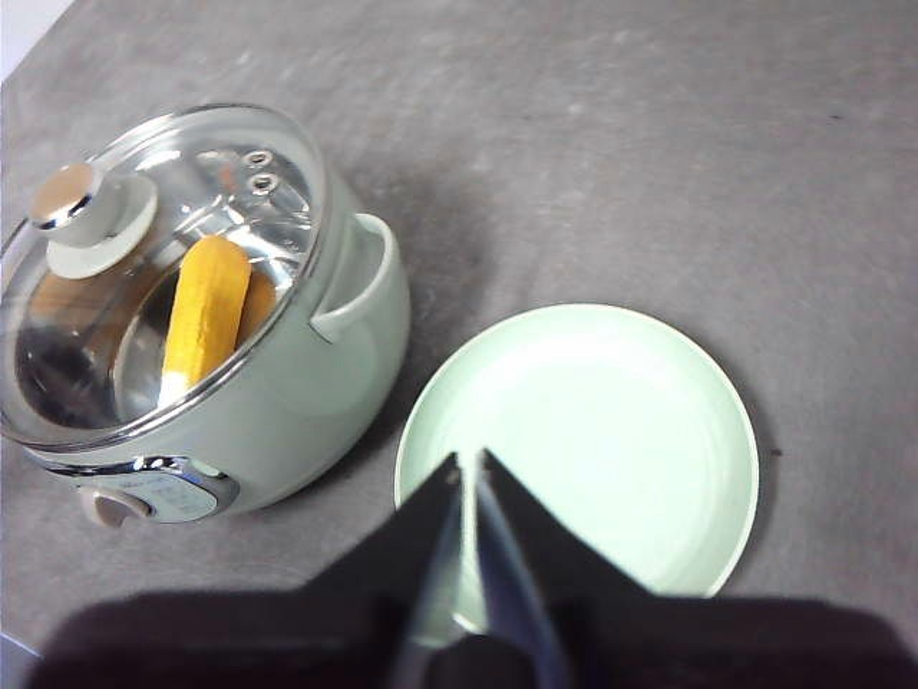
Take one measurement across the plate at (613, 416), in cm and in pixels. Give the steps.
True span ≈ 19.4 cm
Opposite edges: (432, 378), (757, 490)
Span in the image = √((757 - 432)² + (490 - 378)²) = 344 px
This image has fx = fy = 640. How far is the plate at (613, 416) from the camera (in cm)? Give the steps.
Depth = focal length · true span / span in the image = 640 · 19.4 / 344 = 36.1 cm
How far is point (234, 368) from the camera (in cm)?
31.7
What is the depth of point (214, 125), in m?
0.41
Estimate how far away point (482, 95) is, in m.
0.57
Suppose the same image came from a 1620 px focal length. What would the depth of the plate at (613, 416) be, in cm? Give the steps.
Depth = focal length · true span / span in the image = 1620 · 19.4 / 344 = 91.4 cm
